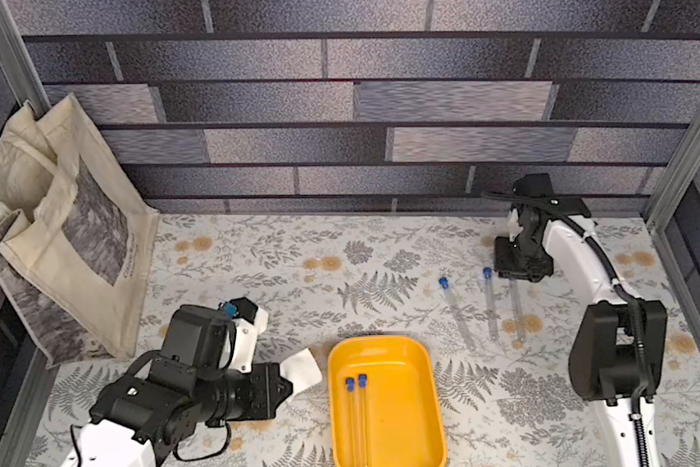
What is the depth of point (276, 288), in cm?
112.3
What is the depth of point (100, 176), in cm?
106.5
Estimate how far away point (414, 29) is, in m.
0.976
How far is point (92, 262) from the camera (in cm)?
98.1
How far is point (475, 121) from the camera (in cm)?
112.1
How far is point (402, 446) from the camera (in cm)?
91.7
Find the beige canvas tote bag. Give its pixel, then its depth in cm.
(68, 237), 91.9 cm
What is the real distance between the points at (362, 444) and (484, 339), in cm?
29.5
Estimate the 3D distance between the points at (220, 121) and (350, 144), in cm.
24.7
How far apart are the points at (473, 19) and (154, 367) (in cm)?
73.7
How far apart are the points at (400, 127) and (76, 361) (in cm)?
71.3
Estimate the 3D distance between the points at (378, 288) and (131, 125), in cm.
55.0
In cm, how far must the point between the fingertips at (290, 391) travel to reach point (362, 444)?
18.9
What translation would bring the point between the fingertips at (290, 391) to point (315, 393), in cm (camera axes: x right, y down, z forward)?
2.5, 4.1, 18.4
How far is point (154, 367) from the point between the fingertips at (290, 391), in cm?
22.9
